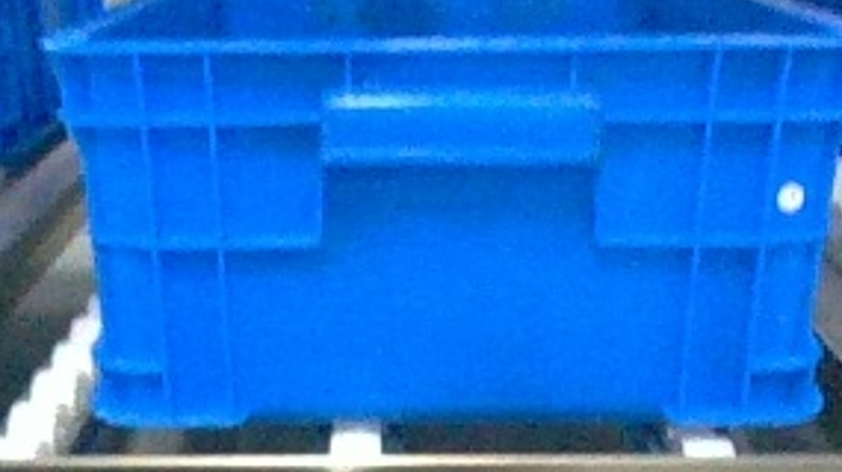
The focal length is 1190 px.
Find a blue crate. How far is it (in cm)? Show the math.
Location: (485, 181)
Edge pixels: (90, 188), (829, 184)
Size in pixels = √((829 - 90)² + (188 - 184)²) = 739 px
Actual size ≈ 29.2 cm
Distance = focal length · actual size / size in pixels = 1190 · 29.2 / 739 = 47.0 cm
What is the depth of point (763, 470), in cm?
45.3
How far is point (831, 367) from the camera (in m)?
0.540
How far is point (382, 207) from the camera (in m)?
0.471
